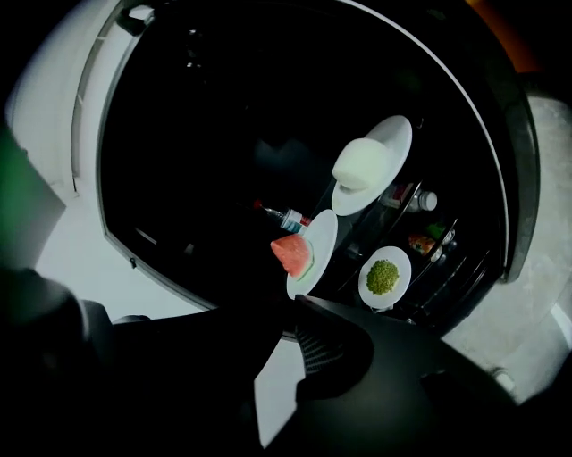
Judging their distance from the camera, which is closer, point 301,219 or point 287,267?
point 287,267

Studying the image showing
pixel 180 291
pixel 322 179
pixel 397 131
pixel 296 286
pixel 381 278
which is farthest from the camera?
pixel 322 179

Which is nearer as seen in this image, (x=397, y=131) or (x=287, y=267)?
(x=397, y=131)

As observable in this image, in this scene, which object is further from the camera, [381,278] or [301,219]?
[301,219]

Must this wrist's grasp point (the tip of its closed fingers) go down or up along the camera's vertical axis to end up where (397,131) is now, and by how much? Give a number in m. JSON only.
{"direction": "up", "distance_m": 0.159}

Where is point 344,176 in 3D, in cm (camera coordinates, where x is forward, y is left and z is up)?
(15.7, -7.3, 6.7)

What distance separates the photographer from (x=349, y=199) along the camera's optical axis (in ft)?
0.562

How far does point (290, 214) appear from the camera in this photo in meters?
0.370

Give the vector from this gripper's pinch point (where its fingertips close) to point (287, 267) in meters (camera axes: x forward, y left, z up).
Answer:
(0.105, -0.008, -0.009)

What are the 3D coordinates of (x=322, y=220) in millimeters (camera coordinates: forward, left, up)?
(222, -60, 13)

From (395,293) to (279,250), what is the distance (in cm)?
26.0

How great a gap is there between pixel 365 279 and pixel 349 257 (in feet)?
0.321

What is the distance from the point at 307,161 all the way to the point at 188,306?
41.5 cm

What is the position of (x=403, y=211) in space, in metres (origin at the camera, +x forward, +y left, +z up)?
(0.157, -0.167, 0.026)

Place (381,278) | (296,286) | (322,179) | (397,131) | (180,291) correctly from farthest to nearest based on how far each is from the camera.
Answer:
(322,179) > (381,278) > (296,286) > (180,291) > (397,131)

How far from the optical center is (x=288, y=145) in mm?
339

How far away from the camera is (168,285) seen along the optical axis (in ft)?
0.483

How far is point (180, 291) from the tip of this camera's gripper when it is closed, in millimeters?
149

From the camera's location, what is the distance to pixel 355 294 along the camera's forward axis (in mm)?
296

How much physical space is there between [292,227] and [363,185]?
0.246 metres

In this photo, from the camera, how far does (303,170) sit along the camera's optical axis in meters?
0.364

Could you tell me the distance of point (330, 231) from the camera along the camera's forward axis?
7.15 inches

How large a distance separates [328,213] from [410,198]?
0.412ft

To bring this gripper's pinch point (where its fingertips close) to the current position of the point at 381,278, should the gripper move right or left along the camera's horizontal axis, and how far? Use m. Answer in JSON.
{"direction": "right", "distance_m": 0.233}

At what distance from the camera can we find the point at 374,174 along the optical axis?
126mm

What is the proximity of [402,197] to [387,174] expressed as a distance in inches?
8.59

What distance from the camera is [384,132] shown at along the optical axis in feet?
0.418
